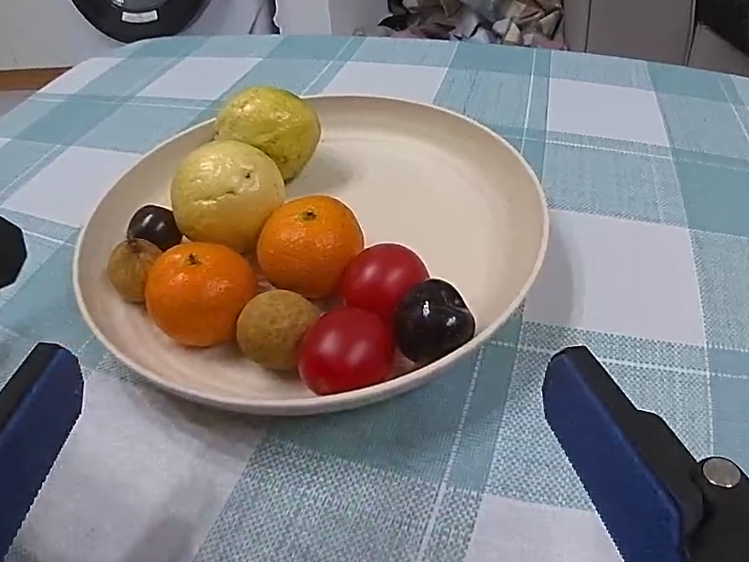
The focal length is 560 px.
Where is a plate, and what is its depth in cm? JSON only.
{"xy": [426, 178], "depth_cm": 27.1}
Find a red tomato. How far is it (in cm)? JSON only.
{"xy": [344, 351], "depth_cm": 16.2}
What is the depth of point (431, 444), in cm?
16.4
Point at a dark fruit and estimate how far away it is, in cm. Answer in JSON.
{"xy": [431, 318], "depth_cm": 16.2}
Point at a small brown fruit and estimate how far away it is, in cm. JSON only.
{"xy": [131, 261], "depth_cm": 21.4}
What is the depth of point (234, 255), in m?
0.204
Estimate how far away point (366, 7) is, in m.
1.408
